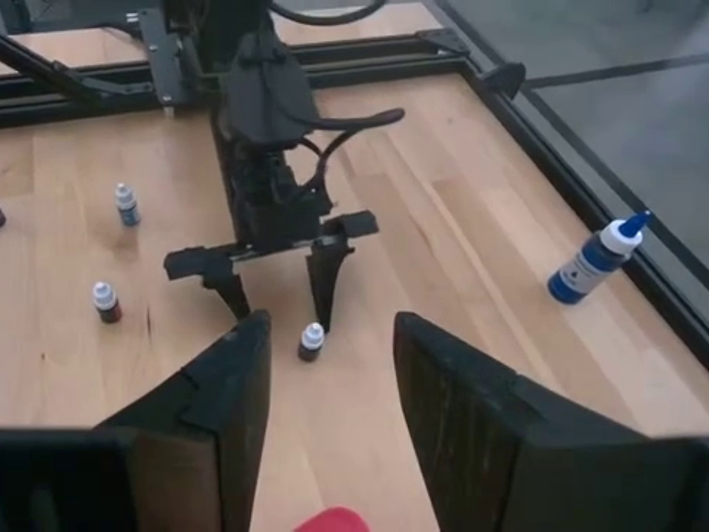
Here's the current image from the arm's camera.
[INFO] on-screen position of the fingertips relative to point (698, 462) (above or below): above
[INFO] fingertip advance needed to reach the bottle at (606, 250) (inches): 12
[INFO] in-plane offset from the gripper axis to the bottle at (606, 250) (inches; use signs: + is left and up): [-10, -3]
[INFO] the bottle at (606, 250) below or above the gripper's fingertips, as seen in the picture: above
